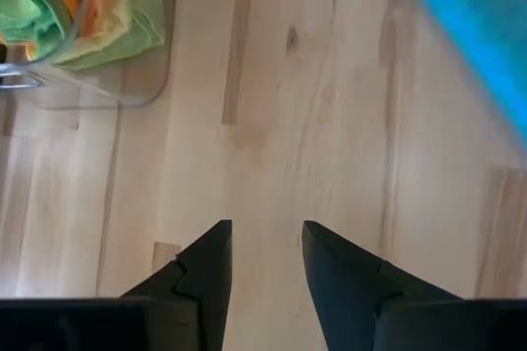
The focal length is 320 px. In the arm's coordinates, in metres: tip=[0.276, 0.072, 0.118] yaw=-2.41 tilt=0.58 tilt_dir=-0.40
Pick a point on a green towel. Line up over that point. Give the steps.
Green towel: pixel (33, 20)
Going straight down, the gripper lands at: (298, 233)
Gap right in the image ≈ -0.169 m
Gap up in the image ≈ 0.145 m
Image right, in the arm's axes = (cos(yaw), sin(yaw)) = (cos(-2.41), sin(-2.41)) = (-0.744, -0.668)
Image up, in the arm's axes = (-sin(yaw), cos(yaw)) = (0.668, -0.744)
Move = gap right × image right + gap up × image up = -0.169 × (-0.744, -0.668) + 0.145 × (0.668, -0.744) = (0.223, 0.005) m
Goal = tip + move = (0.276, 0.072) + (0.223, 0.005) = (0.499, 0.077) m
Distance to move = √(0.223² + 0.005²) = 0.223 m
Lined up before the move (within 0.02 m)? 0.223 ≥ 0.02, so no
